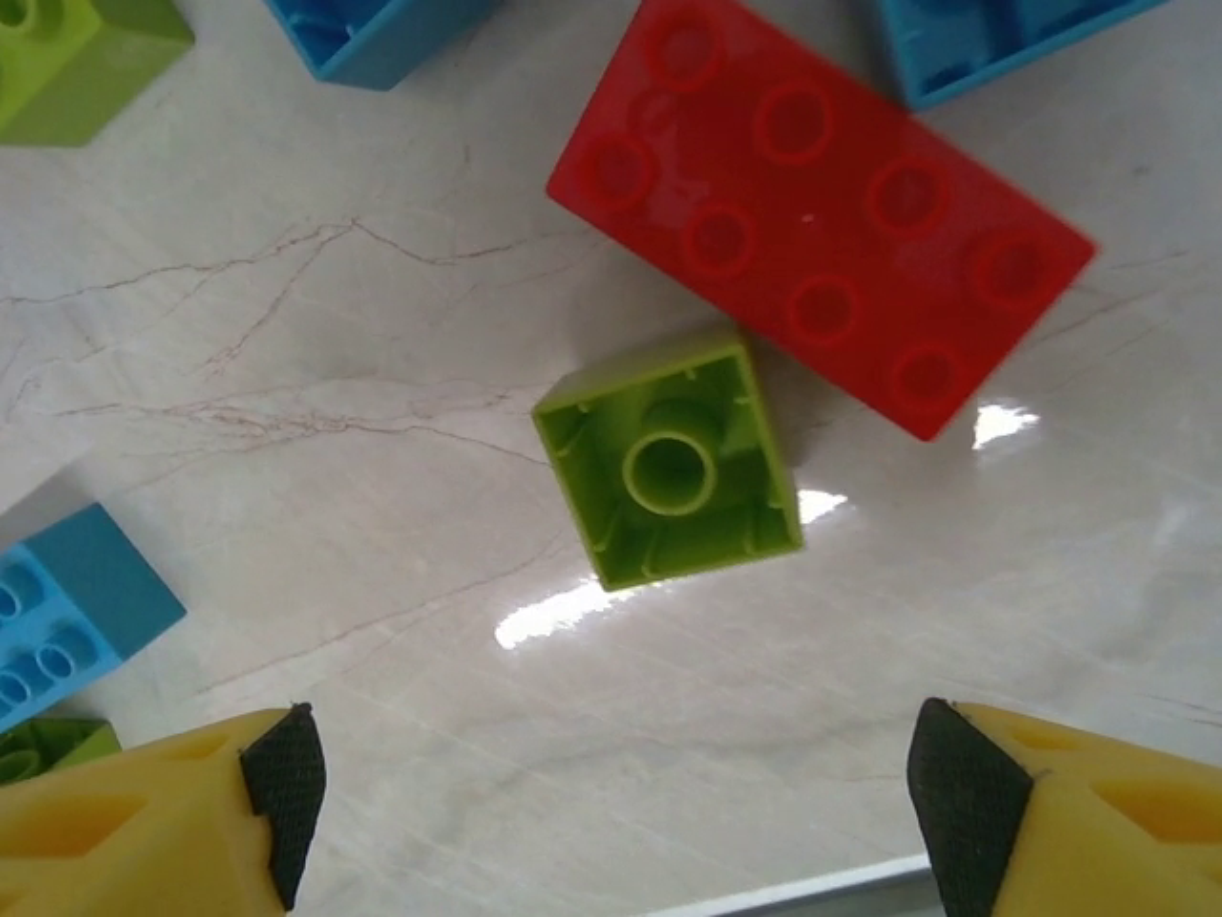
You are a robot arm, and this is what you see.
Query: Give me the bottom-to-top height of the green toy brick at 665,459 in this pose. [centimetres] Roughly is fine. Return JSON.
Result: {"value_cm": 2}
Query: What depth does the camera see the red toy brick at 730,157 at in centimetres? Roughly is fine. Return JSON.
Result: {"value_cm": 9}
